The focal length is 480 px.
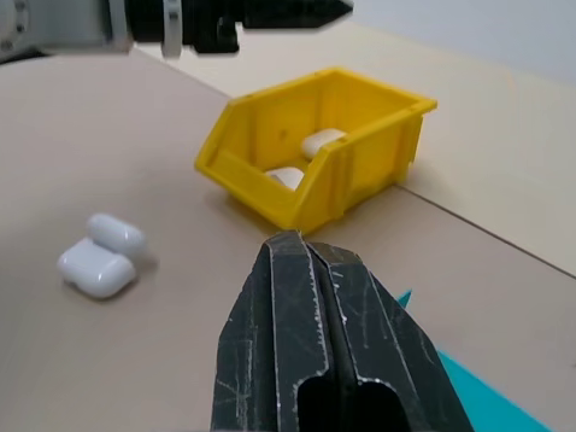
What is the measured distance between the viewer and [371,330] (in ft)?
0.213

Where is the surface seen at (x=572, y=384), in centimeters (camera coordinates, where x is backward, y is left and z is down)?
(-26.7, -15.8, 9.4)

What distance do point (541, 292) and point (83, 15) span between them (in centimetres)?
35.0

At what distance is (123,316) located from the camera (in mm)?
300

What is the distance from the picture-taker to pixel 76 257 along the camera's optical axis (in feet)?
1.042

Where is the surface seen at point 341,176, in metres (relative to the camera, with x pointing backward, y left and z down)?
(-0.368, -0.041, -0.030)

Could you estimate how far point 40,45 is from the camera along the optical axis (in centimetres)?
28.8

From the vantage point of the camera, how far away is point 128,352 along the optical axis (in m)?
0.278

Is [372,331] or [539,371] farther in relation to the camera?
[539,371]

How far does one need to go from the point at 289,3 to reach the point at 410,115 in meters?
0.133

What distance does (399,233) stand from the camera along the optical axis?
371mm

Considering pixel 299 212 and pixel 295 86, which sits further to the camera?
pixel 295 86

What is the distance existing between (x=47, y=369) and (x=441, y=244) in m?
0.283

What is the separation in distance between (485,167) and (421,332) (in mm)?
446

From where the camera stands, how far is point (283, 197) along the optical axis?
351 millimetres

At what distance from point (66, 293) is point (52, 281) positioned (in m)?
0.019

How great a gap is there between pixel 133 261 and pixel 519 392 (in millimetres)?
249

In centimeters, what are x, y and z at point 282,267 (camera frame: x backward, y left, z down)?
(-7.4, 0.1, 0.8)

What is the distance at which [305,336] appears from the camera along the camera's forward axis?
0.062 metres

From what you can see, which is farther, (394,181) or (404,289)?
(394,181)

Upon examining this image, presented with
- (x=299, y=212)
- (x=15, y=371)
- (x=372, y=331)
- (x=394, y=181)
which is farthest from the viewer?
(x=394, y=181)

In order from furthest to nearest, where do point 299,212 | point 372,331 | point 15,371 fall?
point 299,212 → point 15,371 → point 372,331

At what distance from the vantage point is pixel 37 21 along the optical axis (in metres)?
0.281
